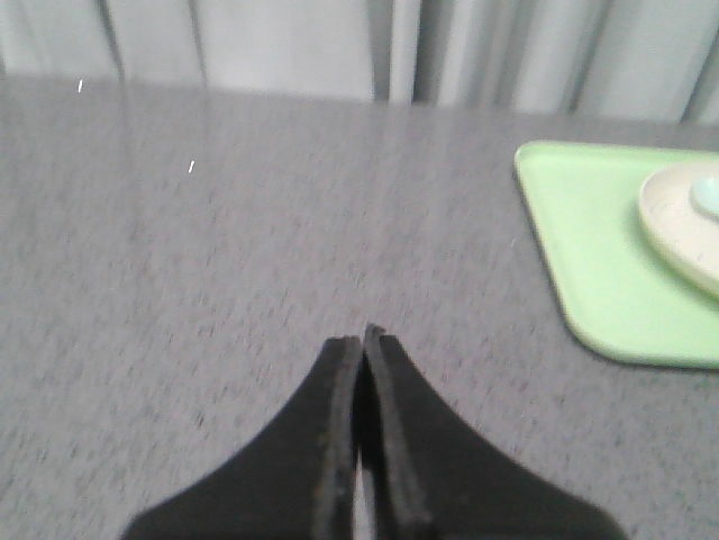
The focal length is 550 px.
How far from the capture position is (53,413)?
0.28m

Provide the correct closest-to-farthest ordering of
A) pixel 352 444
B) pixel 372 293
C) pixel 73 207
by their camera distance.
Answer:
pixel 352 444 → pixel 372 293 → pixel 73 207

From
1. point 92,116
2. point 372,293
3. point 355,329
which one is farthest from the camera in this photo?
point 92,116

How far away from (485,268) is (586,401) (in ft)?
0.40

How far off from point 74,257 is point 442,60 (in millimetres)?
429

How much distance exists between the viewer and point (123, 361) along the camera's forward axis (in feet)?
1.03

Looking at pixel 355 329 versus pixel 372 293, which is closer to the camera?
pixel 355 329

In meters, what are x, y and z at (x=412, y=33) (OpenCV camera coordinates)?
(0.055, -0.223, 0.584)

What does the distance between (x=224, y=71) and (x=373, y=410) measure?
0.59m

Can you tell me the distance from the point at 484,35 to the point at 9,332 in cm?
52.0

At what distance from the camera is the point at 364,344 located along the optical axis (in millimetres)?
115

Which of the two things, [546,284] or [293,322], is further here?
[546,284]

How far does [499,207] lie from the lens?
0.47 metres

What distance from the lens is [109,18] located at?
23.32 inches

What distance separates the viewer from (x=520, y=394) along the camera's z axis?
0.31 metres

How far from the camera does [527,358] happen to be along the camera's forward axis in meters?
0.33

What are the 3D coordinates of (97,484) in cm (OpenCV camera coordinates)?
(-12.1, 11.0, 25.5)

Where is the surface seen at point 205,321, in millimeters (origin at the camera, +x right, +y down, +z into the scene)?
(-96, 47, 343)

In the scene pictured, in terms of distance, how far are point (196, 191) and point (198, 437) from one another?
0.24 metres

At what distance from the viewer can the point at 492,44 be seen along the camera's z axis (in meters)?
0.61

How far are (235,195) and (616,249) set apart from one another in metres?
0.31

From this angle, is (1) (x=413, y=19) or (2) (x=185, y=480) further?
(1) (x=413, y=19)

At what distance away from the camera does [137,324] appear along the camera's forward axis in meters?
0.34
